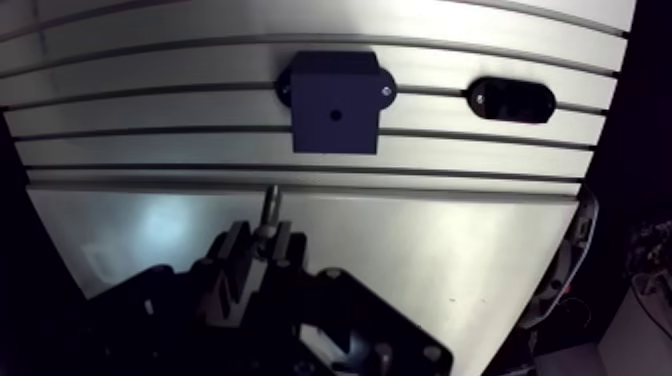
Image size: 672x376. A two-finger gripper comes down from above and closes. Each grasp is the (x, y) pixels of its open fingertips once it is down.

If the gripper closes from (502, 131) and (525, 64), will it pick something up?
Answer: Yes

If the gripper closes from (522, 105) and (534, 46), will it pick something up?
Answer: No

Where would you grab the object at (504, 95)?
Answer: [[506, 129], [522, 68]]

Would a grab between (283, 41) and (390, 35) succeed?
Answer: No

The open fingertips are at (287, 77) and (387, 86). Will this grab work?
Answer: Yes

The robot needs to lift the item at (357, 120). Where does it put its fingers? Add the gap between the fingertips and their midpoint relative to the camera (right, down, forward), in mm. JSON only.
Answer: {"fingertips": [[286, 100], [385, 102]], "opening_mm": 90, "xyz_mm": [3, -88, 339]}

